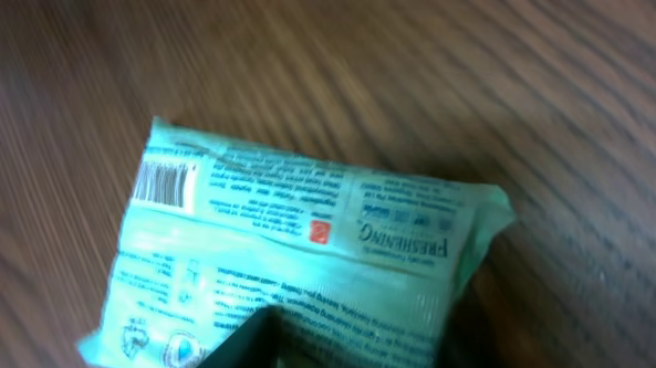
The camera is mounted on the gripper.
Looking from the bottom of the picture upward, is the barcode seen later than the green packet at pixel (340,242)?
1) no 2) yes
2) yes
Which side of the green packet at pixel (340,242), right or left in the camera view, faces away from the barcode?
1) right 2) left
1) right
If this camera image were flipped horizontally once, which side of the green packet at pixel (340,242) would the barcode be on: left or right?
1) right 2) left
1) right
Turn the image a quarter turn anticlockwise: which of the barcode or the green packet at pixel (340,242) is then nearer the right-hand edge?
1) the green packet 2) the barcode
1) the green packet
